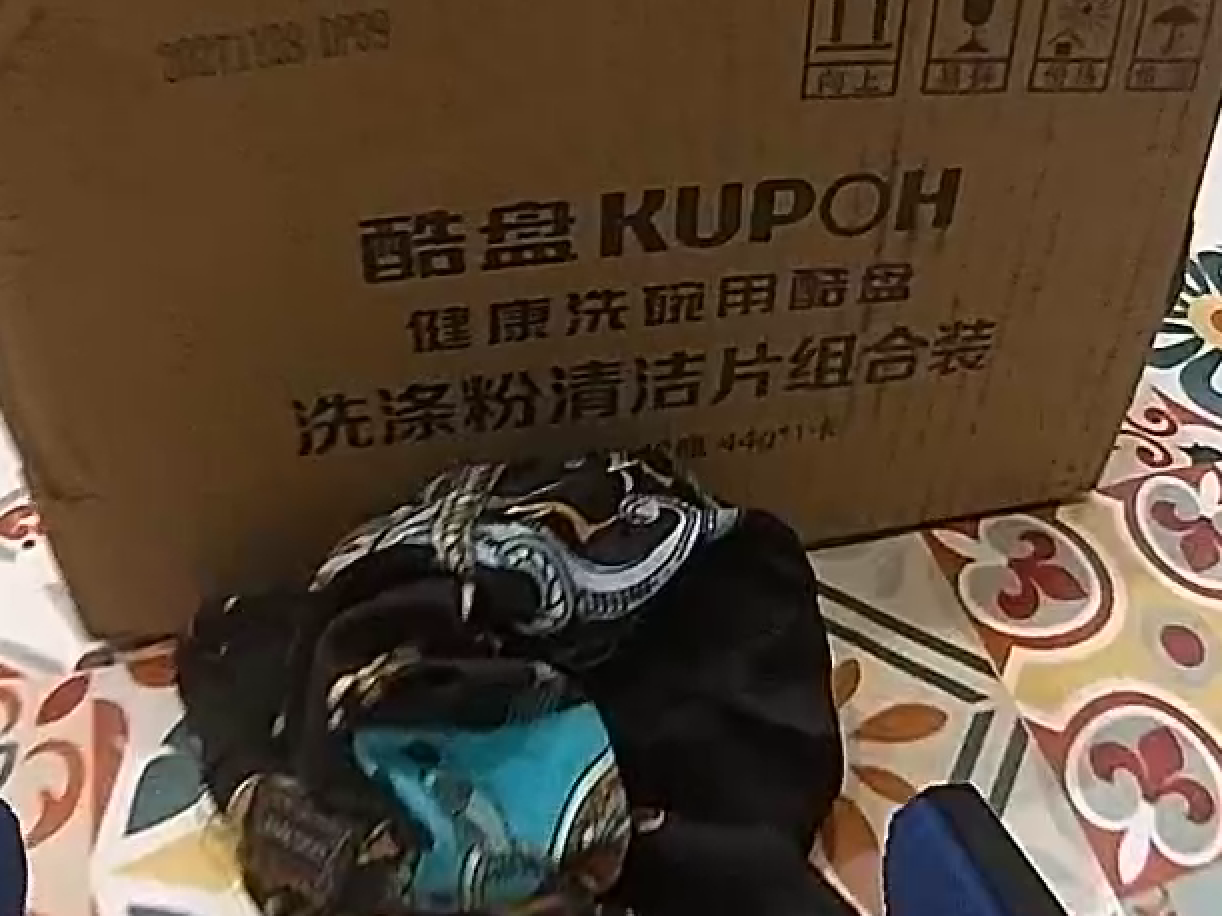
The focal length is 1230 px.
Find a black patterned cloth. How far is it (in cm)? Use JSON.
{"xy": [529, 765], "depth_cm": 17.6}
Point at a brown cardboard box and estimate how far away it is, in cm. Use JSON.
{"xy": [741, 97], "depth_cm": 18.0}
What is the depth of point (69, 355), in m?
0.20
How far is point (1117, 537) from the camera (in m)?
0.26
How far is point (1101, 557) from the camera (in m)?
0.25
